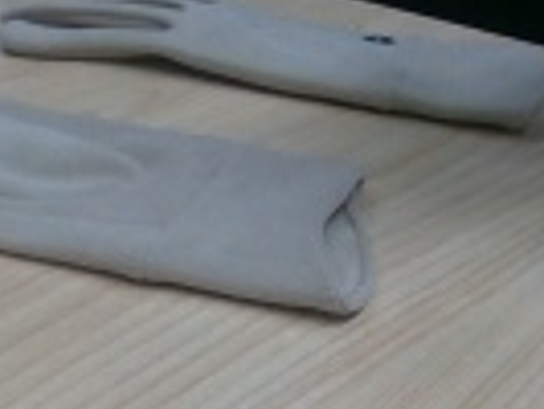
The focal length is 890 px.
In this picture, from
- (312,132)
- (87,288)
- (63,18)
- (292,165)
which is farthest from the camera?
(63,18)

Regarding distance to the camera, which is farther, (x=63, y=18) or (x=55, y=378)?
(x=63, y=18)

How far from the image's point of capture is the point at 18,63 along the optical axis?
15.92 inches

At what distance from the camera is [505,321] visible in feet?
0.794

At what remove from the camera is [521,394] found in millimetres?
213

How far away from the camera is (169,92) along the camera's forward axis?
1.241 ft

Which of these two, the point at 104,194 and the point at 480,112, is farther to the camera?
the point at 480,112

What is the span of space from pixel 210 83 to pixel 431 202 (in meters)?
0.129

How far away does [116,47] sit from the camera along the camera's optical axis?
1.321 ft

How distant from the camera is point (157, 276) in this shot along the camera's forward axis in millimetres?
245

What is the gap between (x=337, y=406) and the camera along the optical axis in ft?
0.669

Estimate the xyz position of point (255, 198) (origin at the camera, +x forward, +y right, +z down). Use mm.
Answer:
(270, -5, -1)

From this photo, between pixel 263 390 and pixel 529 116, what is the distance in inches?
7.86

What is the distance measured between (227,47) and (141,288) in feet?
0.573

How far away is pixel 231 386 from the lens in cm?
20.8

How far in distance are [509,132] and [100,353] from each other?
207 mm

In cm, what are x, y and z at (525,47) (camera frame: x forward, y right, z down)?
(46.3, 12.4, -7.6)

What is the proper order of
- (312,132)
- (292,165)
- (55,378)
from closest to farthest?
(55,378), (292,165), (312,132)

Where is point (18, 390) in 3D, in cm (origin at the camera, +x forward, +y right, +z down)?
(20.0, -5.9, 4.3)

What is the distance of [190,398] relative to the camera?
0.664 feet

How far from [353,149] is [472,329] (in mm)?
116

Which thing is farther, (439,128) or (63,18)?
(63,18)

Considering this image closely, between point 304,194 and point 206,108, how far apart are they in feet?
0.336
